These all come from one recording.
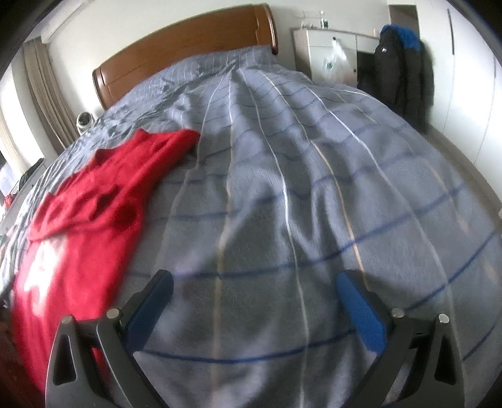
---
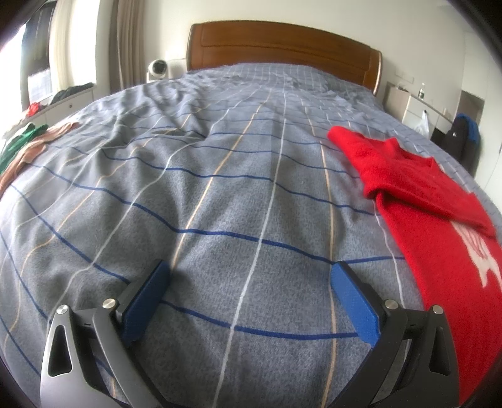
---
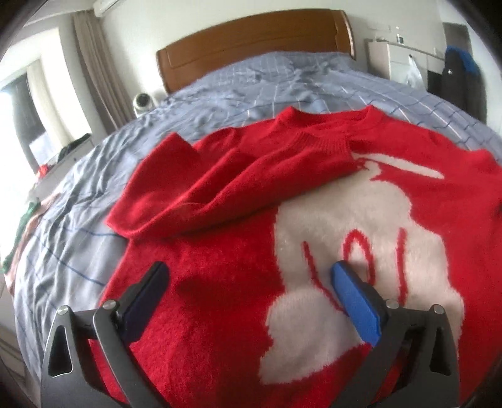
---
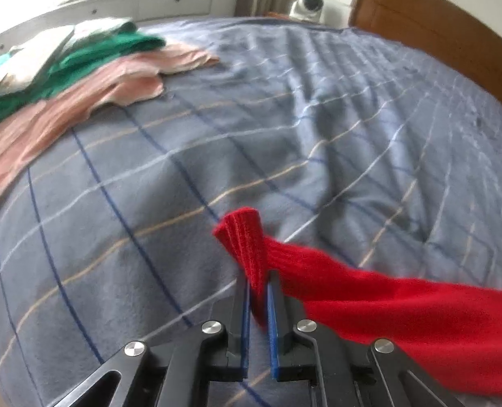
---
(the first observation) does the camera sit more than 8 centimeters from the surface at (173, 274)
yes
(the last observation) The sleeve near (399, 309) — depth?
11.2 centimeters
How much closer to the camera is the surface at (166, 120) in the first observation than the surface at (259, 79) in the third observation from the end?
65.6 centimeters
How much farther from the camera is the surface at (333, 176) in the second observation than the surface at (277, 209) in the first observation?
2.8 centimeters
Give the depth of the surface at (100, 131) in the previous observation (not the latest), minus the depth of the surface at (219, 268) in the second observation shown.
151.0 centimeters
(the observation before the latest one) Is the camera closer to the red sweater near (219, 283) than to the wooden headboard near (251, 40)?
yes
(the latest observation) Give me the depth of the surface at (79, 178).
13.6 centimeters
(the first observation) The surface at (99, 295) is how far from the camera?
9.7 centimeters
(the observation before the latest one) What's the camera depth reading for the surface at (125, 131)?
67.7 centimeters
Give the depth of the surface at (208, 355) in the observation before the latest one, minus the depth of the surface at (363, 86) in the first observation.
-107.6 centimeters
